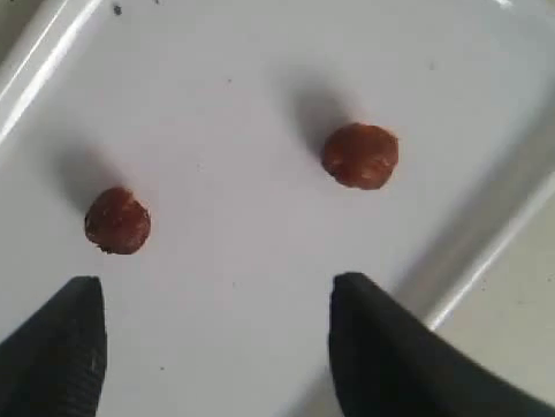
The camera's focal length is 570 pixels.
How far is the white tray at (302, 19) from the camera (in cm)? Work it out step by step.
Actual size ≈ 20.1 cm
Opposite edges: (21, 39), (439, 319)
Apparent size = √((439 - 21)² + (319 - 39)²) = 503 px
Distance = focal length · actual size / apparent size = 570 · 20.1 / 503 = 22.8 cm
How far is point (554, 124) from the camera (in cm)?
22.0
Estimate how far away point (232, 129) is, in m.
0.225
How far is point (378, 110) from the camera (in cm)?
22.3
